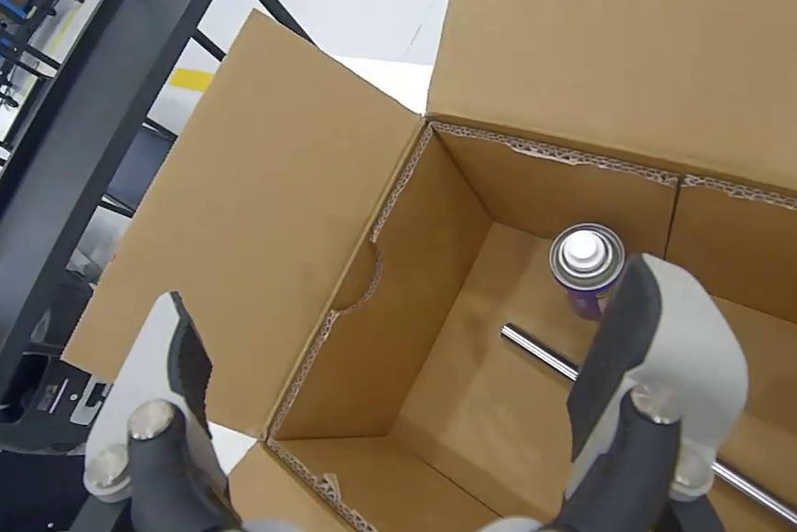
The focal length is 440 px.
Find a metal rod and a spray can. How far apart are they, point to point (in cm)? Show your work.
Metal rod: pixel (522, 339), depth ≈ 35.8 cm
Spray can: pixel (586, 255), depth ≈ 26.0 cm
Difference in the image plane ≈ 7.3 cm
Depth difference = 35.8 − 26.0 = 9.8 cm
Straight-line distance = √(difference in the image plane² + depth difference²) = √(7.3² + 9.8²) = 12.2 cm
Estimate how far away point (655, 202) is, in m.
0.241
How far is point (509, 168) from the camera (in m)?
0.293
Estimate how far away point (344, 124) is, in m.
0.266
